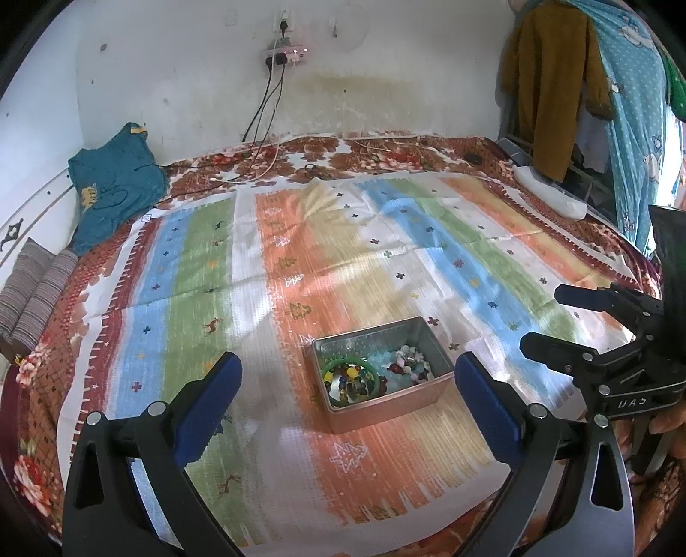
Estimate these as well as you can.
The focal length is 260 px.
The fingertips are 193 millimetres off the bed.
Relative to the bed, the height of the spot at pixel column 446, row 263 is 0 millimetres.
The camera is 307 millimetres above the bed.
